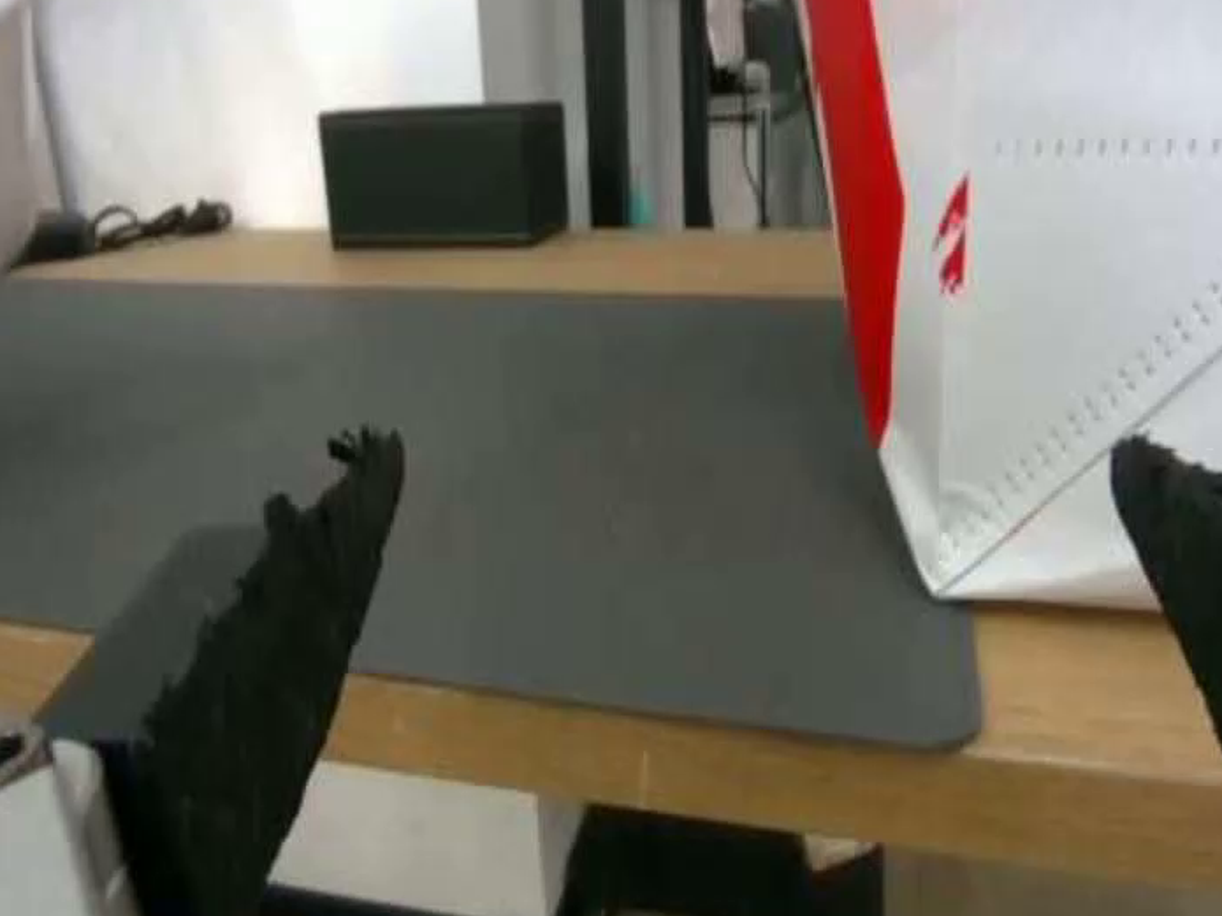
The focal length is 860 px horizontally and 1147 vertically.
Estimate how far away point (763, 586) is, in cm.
27.3
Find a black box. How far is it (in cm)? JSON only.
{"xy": [424, 174], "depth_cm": 78.1}
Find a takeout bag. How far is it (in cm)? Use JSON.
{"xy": [1175, 95], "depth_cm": 20.7}
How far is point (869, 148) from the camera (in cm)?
23.8
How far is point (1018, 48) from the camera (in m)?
0.215
